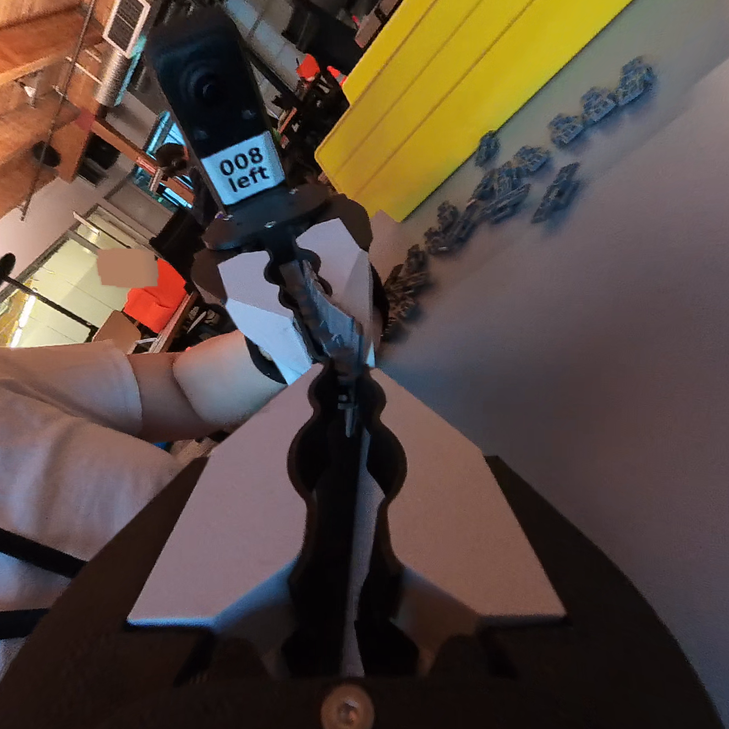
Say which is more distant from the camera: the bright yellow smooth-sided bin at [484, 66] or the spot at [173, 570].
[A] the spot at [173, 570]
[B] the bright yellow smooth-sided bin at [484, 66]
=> B
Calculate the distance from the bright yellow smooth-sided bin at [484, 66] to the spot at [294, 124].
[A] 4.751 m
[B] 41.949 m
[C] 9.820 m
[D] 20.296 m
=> A
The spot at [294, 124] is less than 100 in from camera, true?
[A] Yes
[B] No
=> B
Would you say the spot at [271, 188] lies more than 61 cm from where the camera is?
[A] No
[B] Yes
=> A
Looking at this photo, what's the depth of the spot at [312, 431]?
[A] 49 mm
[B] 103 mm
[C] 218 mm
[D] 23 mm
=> B
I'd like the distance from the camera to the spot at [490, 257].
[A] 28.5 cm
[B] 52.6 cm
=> A
